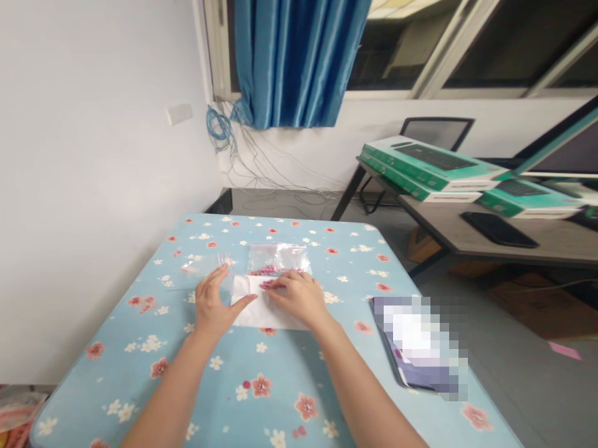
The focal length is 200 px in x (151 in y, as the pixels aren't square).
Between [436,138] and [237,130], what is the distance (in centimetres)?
152.2

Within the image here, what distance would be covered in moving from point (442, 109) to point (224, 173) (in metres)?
1.764

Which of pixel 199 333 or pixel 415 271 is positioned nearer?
pixel 199 333

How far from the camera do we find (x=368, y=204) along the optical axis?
2065mm

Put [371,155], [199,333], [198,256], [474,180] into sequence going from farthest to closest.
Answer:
[371,155] > [474,180] > [198,256] > [199,333]

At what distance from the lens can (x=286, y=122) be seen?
1593 millimetres

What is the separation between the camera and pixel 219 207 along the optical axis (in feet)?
4.067

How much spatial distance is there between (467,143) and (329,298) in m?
2.031

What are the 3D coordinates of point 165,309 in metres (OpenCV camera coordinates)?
(-0.252, 0.220, 0.326)

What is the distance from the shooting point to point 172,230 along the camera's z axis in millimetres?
513

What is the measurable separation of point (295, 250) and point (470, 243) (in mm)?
379

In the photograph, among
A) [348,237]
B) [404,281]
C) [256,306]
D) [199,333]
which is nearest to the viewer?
[199,333]

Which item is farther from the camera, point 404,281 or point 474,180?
point 474,180

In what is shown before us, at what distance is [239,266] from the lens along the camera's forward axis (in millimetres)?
446

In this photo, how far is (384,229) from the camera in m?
1.901

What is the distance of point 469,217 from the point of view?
2.187 feet

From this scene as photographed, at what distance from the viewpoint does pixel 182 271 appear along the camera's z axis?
1.314ft

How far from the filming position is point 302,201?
2041 millimetres

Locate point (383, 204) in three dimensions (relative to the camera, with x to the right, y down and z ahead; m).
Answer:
(0.647, -0.209, 1.886)

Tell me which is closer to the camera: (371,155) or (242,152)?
(371,155)

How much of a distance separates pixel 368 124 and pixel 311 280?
6.416 ft

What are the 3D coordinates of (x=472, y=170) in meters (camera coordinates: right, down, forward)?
(0.476, -0.206, 0.745)

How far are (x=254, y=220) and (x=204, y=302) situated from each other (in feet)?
1.232
